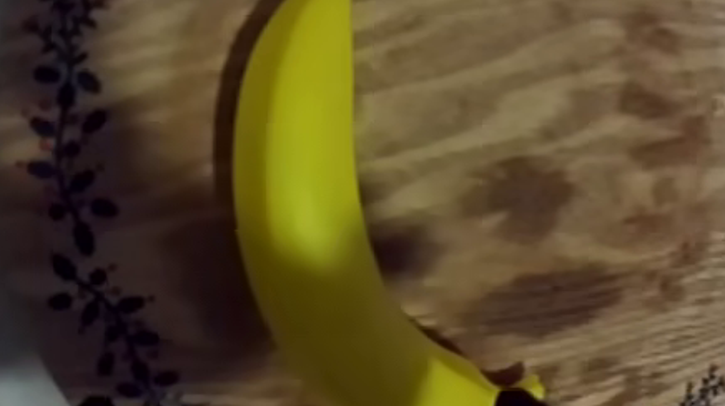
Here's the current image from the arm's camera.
camera-to-surface at (10, 396) distance = 18.4 cm.
range to the surface at (637, 14) = 21.6 cm.
the surface at (660, 132) distance from viewpoint = 22.7 cm.
farther of the surface at (333, 218) and the surface at (577, 405) = The surface at (577, 405).
